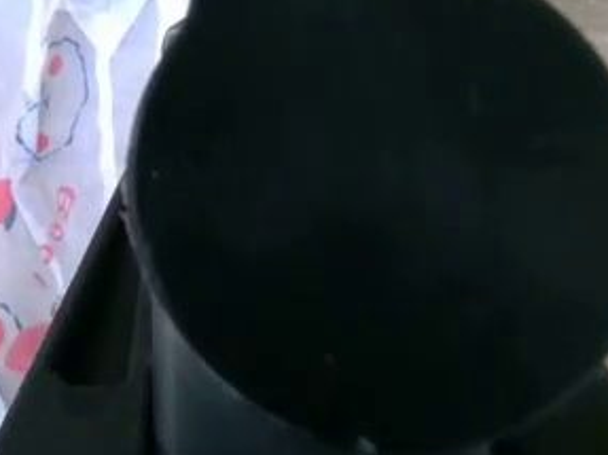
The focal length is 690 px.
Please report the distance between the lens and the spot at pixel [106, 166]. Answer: 33.8 cm
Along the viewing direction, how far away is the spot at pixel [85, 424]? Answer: 7.6 cm
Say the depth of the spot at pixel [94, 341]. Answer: 8.6 cm
